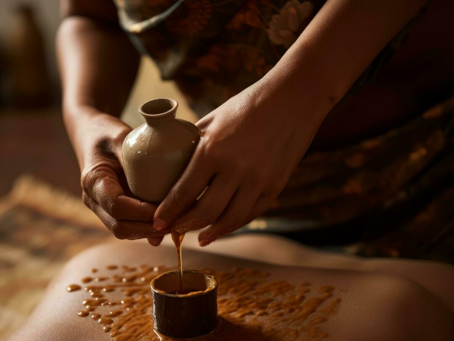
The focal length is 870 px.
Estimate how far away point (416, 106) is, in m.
1.074
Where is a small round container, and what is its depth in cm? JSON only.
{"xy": [184, 305], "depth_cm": 84.4}
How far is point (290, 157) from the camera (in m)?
0.846
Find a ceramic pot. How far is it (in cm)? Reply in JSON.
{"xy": [158, 150], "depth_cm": 81.5}
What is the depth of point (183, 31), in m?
1.044
